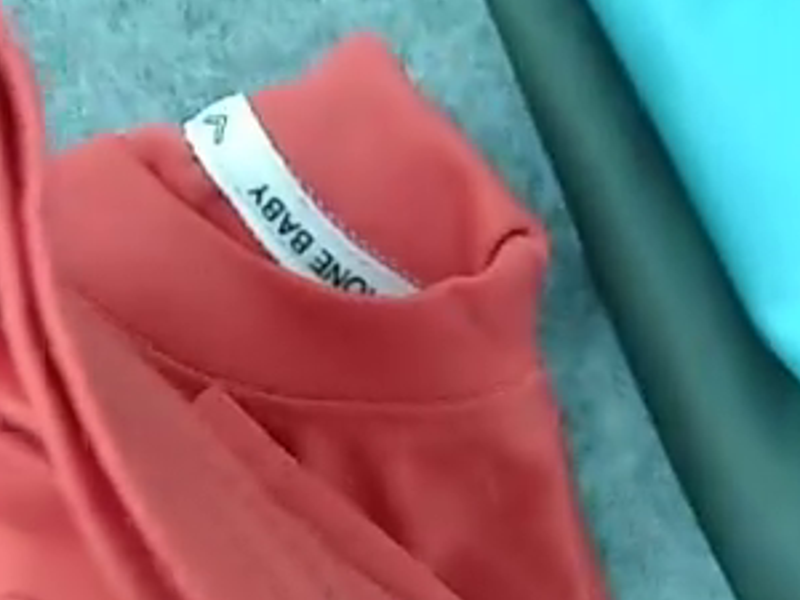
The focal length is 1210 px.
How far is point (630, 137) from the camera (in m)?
0.194
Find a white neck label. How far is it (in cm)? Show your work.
Pixel: (294, 204)
Endpoints: (201, 112), (362, 294)
Span in the image = √((362 − 201)² + (294 − 112)²) = 243 px
Actual span ≈ 3.5 cm
Depth = focal length × actual span ÷ span in the image = 1210 × 3.5 ÷ 243 = 17.4 cm
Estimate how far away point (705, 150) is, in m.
0.183
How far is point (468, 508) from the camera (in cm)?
18.1
